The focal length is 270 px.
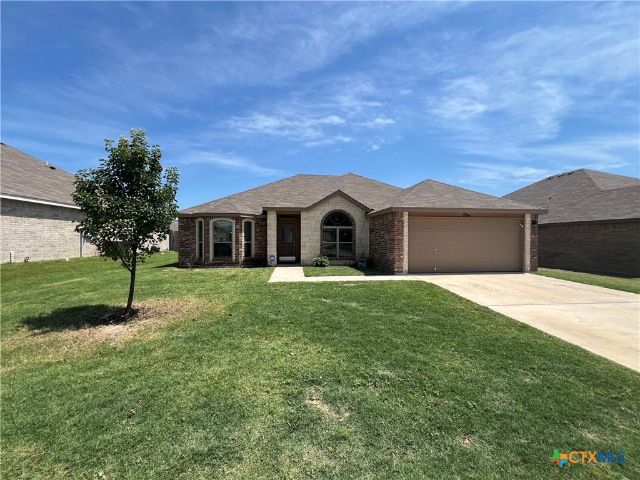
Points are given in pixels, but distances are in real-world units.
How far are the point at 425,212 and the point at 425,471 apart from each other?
10.8 meters

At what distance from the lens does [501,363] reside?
13.1 feet

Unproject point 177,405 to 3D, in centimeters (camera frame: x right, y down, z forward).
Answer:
(-161, 187, 304)

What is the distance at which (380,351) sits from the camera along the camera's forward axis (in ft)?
14.3

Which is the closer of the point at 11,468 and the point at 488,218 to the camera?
the point at 11,468

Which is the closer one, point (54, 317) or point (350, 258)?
point (54, 317)

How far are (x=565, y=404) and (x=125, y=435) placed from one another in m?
4.73

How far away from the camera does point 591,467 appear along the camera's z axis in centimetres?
237

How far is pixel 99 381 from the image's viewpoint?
354cm

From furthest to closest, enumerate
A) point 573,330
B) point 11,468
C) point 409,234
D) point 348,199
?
point 348,199 > point 409,234 > point 573,330 > point 11,468

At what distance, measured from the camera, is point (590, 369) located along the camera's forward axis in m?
3.79

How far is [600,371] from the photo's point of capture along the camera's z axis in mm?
3744

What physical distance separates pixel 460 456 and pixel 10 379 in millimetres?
5510

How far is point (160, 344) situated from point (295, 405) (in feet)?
9.67

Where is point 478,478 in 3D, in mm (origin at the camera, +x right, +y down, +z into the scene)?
(1291, 1942, 2201)

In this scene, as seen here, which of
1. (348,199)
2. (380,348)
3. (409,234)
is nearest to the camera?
(380,348)

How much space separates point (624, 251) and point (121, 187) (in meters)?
21.0

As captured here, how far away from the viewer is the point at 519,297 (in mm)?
7727

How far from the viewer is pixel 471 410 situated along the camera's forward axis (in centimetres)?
300

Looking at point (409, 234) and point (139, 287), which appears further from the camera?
point (409, 234)

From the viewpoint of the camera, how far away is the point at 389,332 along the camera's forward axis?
16.8 feet

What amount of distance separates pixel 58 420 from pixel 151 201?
446 centimetres

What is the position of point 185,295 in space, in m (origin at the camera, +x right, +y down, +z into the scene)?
(-4.00, 1.64, 8.03)
